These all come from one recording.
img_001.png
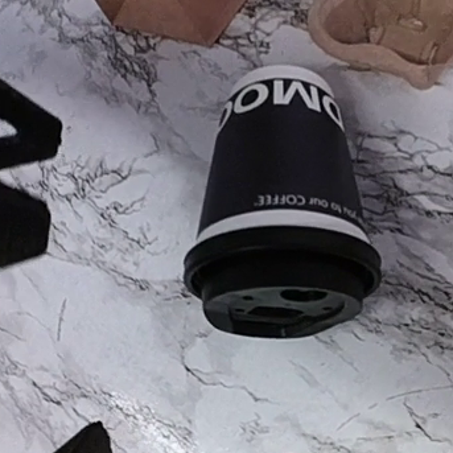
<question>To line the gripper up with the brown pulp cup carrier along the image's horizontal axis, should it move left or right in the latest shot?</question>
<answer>Right.</answer>
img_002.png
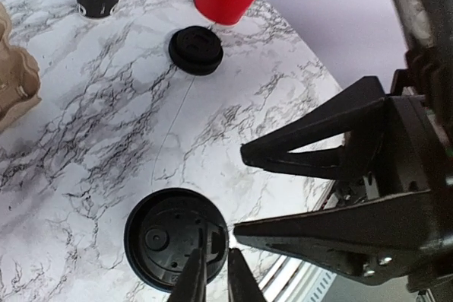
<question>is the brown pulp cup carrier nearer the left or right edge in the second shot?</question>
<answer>Left.</answer>
